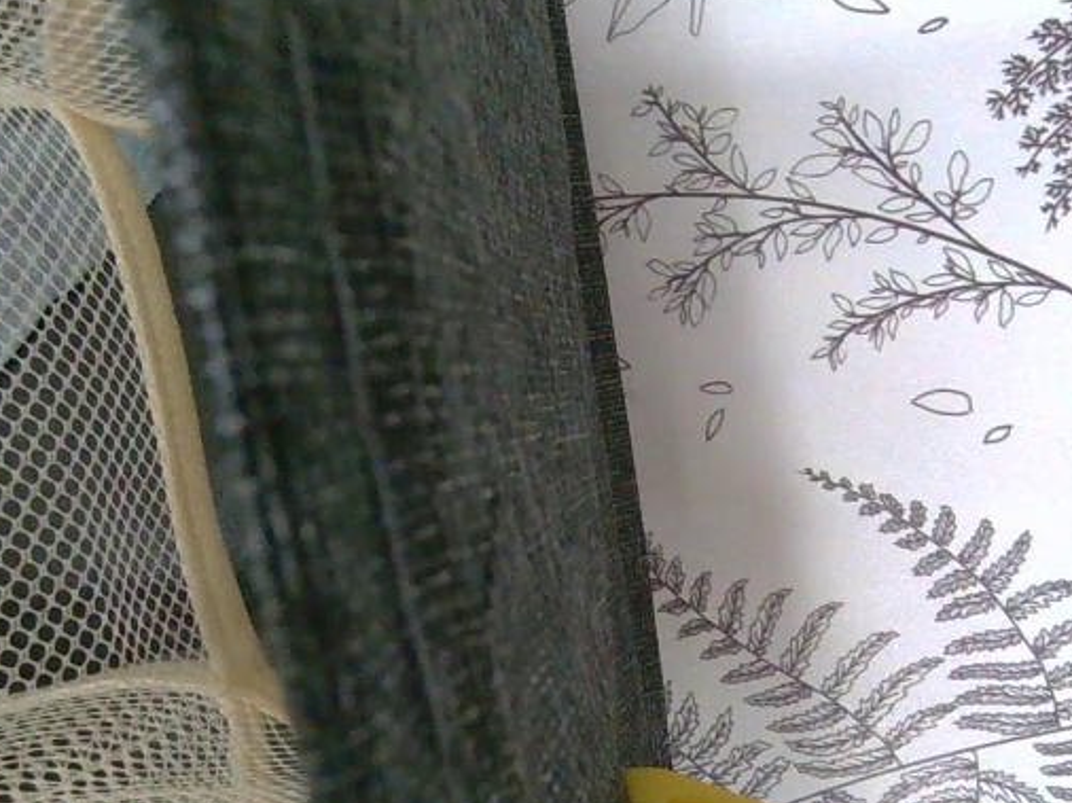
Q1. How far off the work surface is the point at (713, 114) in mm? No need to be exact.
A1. 0

